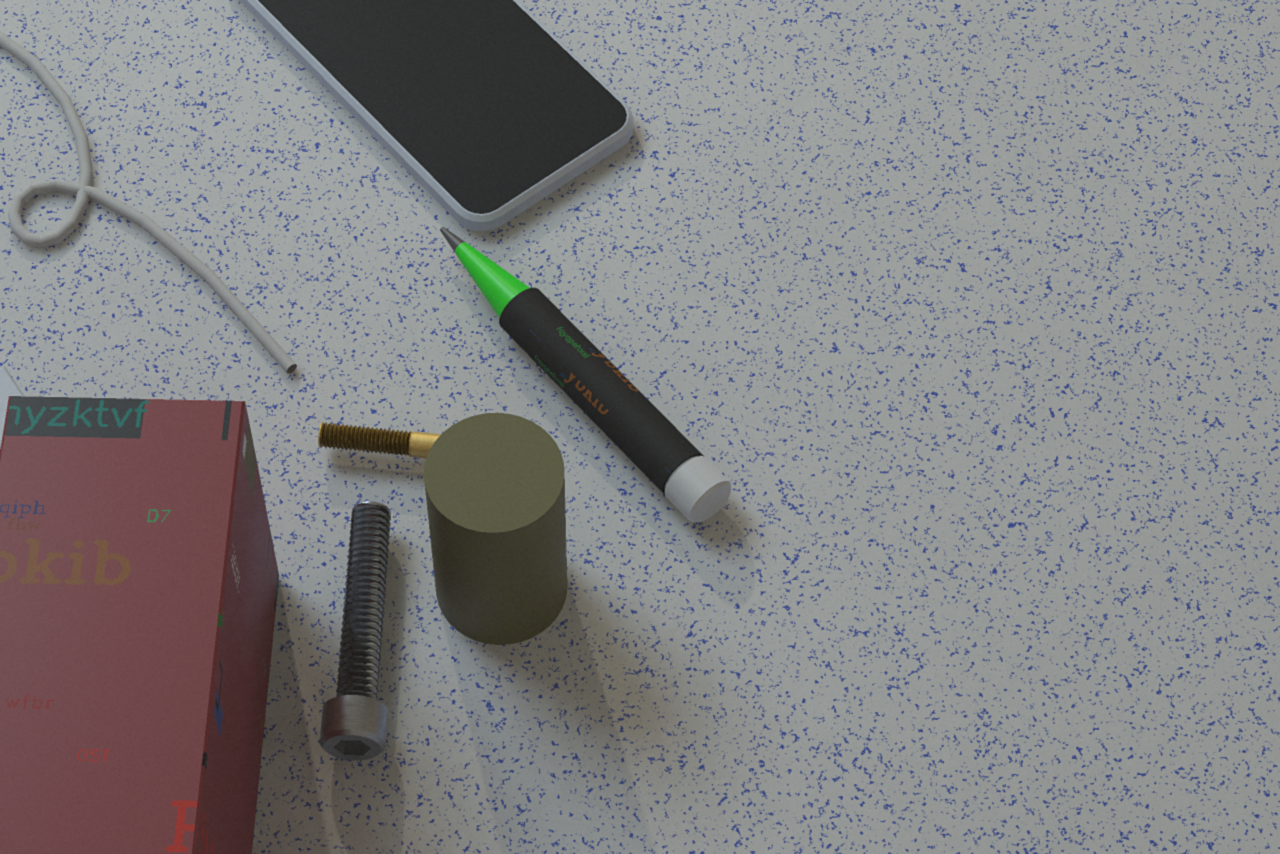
3D distance between the surface at (327,255) and the bolt @ (360,642)	14.7 cm
closer one (the cylinder @ (497,527), the surface at (527,114))	the cylinder @ (497,527)
the surface at (281,660) observed depth	84.0 cm
viewer distance to the surface at (427,107)	93.9 cm
depth of the surface at (327,255)	91.7 cm
